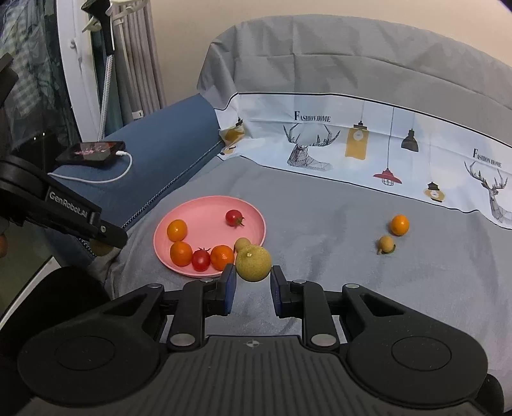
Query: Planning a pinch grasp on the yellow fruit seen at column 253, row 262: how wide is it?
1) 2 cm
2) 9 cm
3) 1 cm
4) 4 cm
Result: 1
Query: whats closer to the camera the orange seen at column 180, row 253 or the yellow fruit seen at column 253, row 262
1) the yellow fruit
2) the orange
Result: 1
